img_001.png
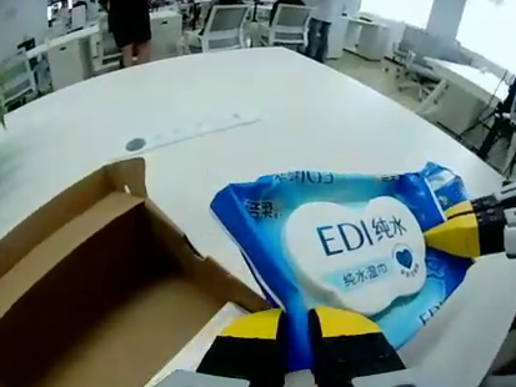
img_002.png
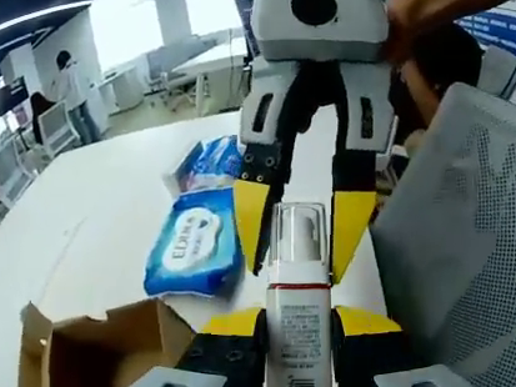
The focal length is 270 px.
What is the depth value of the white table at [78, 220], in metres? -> 0.500 m from the camera.
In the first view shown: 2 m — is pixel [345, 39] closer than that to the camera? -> No
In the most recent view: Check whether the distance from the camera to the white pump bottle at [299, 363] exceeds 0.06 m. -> Yes
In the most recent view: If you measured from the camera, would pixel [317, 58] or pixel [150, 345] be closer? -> Pixel [317, 58], I think.
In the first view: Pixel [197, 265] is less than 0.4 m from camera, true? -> Yes
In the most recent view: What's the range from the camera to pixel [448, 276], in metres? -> The camera is 0.181 m from pixel [448, 276].
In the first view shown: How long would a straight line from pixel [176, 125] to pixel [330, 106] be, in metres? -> Approximately 0.355 m.
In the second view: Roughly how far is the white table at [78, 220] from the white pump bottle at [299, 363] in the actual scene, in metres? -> ~0.593 m
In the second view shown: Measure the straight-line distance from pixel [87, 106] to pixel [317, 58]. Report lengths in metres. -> It comes to 4.079 m.
